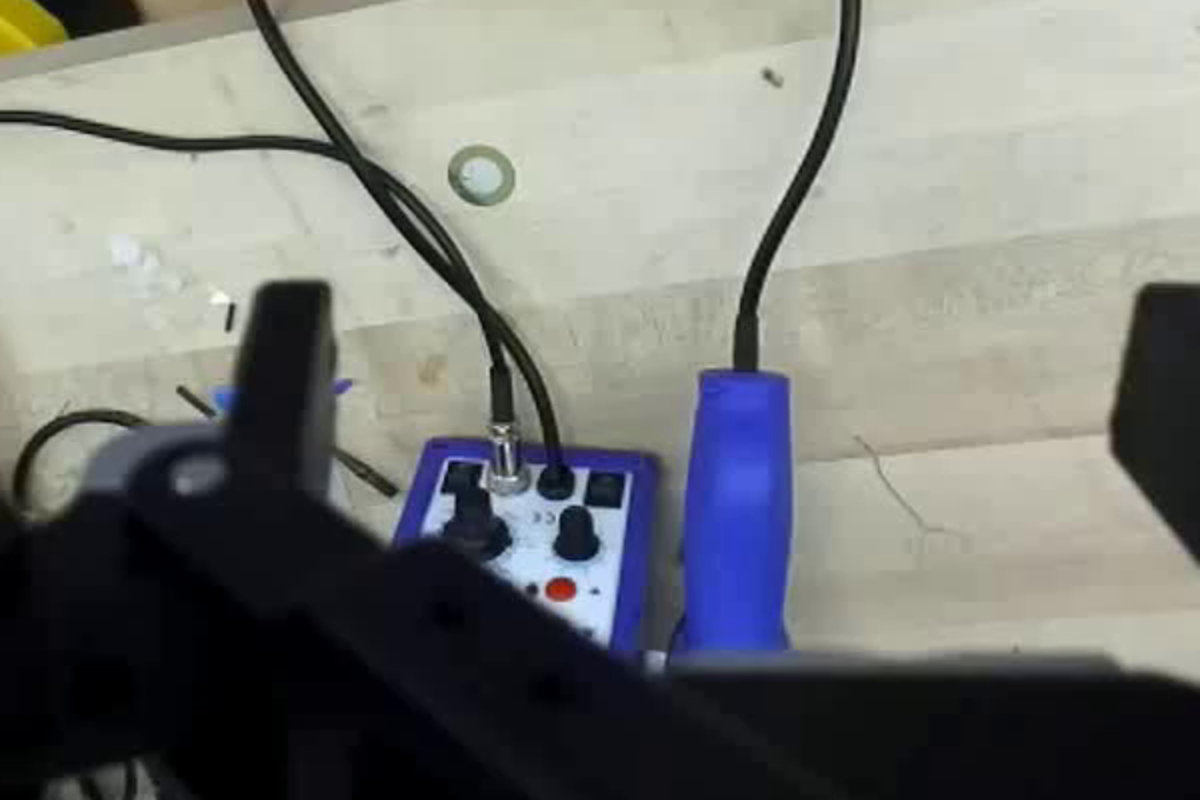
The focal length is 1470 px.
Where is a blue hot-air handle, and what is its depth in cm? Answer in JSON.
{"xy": [737, 539], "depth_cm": 51.1}
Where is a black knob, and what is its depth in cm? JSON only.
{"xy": [577, 539], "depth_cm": 55.9}
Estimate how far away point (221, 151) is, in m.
0.589
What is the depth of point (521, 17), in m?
0.537
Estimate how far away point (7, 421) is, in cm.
68.1
